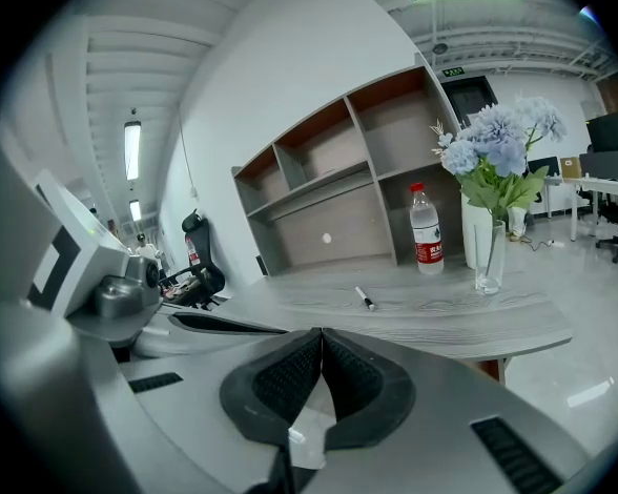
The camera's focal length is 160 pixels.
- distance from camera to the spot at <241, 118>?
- 31.8 inches
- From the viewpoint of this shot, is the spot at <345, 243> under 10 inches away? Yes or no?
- no
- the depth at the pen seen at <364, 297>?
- 13.9 inches
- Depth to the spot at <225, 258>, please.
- 56.4 inches
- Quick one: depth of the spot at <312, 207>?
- 27.7 inches
